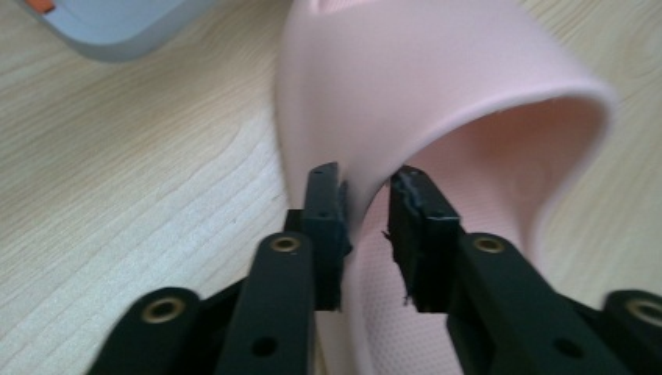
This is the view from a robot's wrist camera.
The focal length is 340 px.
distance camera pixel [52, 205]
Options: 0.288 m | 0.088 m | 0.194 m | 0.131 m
0.131 m
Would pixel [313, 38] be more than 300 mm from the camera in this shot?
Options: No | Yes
No
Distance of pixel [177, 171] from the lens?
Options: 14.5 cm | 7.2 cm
14.5 cm
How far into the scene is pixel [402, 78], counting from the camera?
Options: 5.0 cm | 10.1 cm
10.1 cm
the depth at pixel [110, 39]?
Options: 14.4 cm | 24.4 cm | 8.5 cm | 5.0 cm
14.4 cm
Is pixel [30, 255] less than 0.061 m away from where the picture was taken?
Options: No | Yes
No
